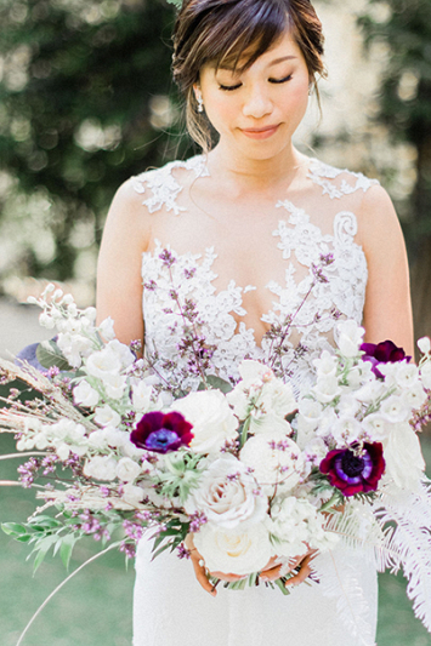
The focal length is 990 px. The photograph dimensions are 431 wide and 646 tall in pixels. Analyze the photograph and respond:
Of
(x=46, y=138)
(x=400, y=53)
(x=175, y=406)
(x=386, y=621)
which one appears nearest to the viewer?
(x=175, y=406)

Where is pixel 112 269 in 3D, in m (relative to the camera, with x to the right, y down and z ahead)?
(-0.23, -0.12, 2.24)

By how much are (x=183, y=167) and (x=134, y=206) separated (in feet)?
0.60

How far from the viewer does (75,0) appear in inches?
287

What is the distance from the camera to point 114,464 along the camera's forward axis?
1751 mm

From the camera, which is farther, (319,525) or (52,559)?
(52,559)

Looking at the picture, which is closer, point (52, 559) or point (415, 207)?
point (52, 559)

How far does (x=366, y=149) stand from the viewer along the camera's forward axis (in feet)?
22.0

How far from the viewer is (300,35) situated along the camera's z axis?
2081mm

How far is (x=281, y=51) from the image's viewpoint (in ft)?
6.67

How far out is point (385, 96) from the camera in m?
6.48

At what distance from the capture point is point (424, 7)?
245 inches

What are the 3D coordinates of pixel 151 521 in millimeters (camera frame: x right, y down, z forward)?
(-118, 366, 1834)

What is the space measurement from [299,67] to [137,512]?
97 cm

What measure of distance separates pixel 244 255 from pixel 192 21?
51 centimetres

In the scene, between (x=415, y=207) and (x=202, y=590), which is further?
(x=415, y=207)

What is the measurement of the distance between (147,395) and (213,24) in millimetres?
800

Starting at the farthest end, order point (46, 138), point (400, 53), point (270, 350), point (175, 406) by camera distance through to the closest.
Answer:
point (46, 138)
point (400, 53)
point (270, 350)
point (175, 406)

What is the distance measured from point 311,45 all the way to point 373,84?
16.8 ft

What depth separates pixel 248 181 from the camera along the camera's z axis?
2.27m

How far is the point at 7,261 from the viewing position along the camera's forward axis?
974 centimetres

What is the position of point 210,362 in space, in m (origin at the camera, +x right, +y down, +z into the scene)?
(-0.01, 0.09, 2.13)

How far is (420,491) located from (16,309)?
26.2 feet
